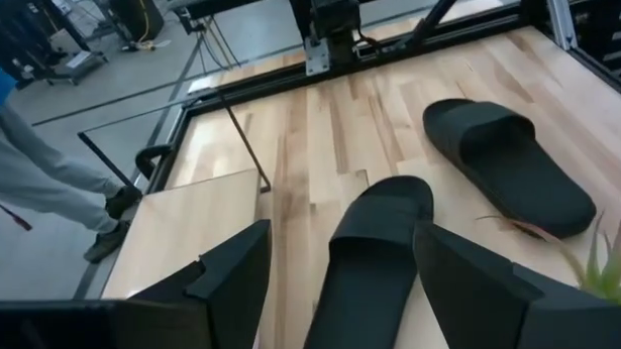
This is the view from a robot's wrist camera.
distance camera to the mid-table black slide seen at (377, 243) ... 14 in.
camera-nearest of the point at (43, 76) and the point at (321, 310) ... The point at (321, 310).
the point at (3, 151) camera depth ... 54 in.
